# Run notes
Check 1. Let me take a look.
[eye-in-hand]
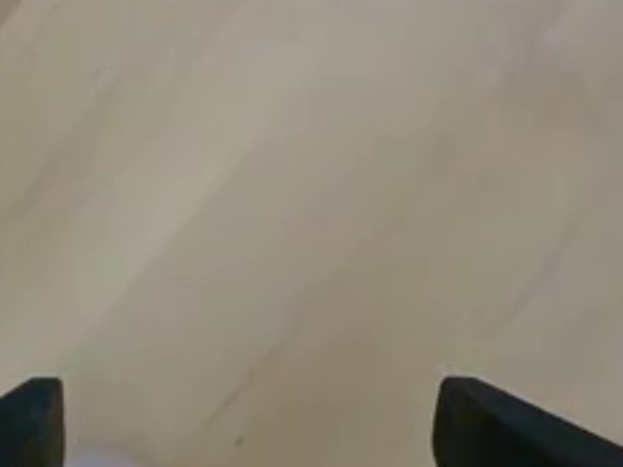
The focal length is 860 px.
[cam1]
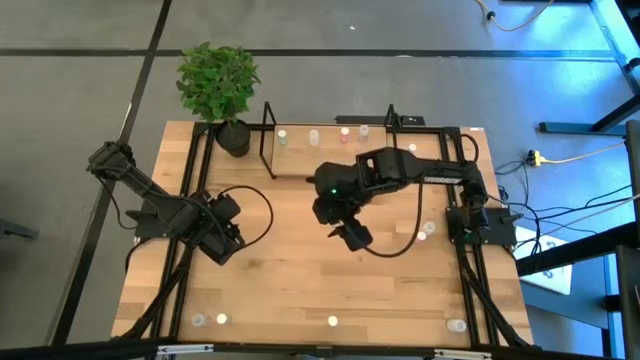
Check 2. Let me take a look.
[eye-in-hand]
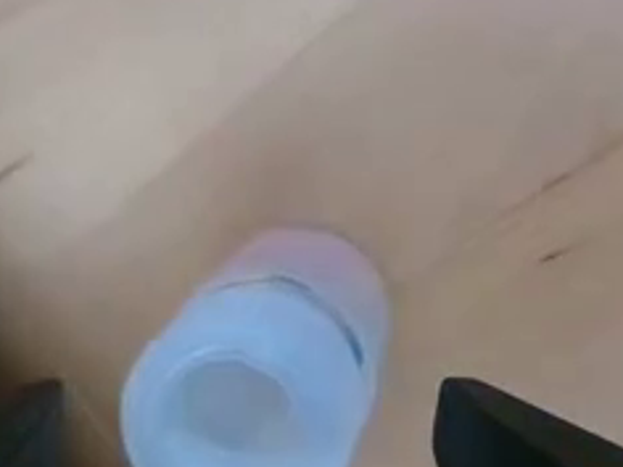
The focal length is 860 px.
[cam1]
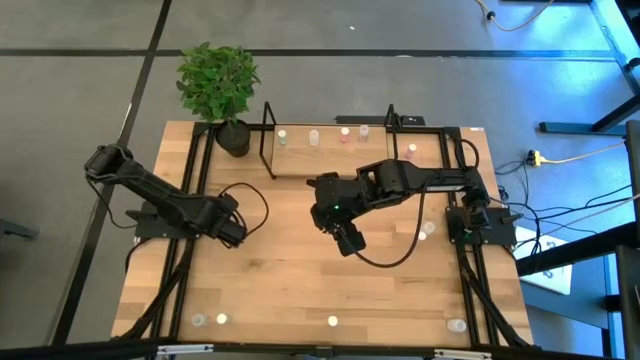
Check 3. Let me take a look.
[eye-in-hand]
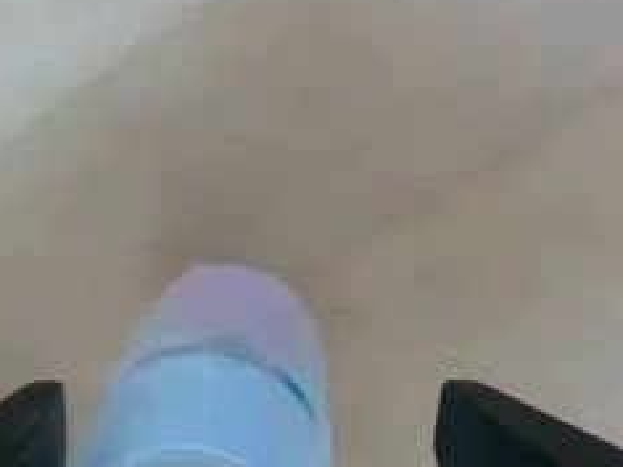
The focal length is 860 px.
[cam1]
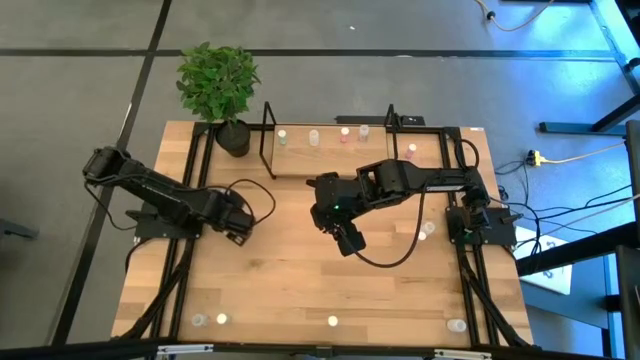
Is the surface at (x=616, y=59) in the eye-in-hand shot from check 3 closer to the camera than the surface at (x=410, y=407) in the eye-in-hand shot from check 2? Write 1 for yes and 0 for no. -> 1
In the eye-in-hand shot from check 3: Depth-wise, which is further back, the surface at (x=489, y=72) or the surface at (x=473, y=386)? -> the surface at (x=489, y=72)
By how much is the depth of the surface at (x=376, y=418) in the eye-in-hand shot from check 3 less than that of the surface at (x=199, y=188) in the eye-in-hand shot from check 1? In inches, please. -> 4.5 inches
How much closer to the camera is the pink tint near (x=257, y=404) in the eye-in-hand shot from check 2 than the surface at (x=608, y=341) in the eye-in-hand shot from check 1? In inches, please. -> 5.9 inches
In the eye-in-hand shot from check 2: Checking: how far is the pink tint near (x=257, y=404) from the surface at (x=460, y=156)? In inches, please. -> 2.7 inches
